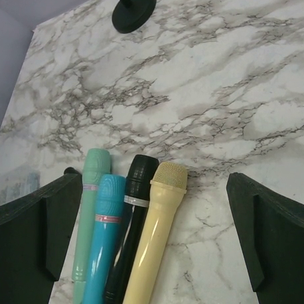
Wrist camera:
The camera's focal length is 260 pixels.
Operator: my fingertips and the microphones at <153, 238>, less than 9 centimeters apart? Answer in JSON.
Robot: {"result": false}
